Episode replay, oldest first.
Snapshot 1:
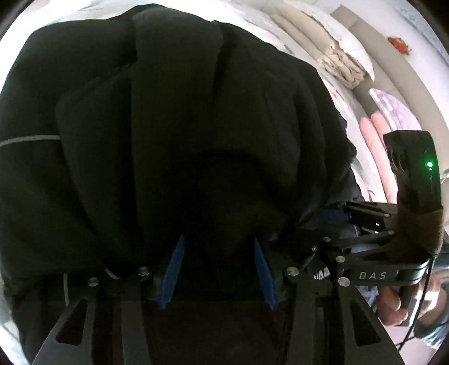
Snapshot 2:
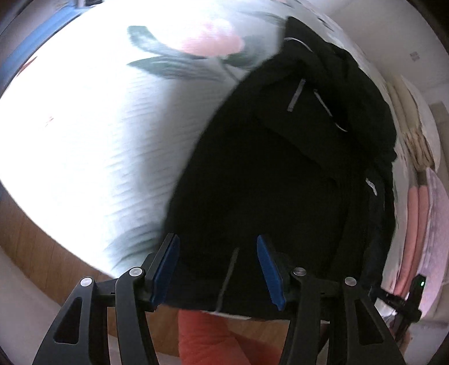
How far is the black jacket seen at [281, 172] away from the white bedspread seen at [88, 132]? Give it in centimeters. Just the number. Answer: 23.7
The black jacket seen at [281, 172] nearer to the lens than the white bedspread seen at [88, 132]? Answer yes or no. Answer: No
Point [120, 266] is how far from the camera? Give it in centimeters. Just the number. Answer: 14.4
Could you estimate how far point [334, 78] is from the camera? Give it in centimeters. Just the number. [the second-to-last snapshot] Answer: 76.3
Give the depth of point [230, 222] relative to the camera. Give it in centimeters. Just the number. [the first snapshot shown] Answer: 10.5
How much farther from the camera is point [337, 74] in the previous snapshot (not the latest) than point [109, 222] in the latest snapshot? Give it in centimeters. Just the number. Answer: 61.9
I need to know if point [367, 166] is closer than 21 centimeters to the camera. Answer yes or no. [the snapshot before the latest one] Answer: No
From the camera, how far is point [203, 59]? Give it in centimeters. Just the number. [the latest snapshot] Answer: 21.2
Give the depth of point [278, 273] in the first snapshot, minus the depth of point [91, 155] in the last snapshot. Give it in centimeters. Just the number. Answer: -7.4
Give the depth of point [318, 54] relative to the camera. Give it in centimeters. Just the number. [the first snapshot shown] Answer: 67.3
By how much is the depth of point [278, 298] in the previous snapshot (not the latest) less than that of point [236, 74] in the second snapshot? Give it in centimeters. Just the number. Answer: 16.8
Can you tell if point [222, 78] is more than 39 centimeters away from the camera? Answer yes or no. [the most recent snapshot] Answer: No
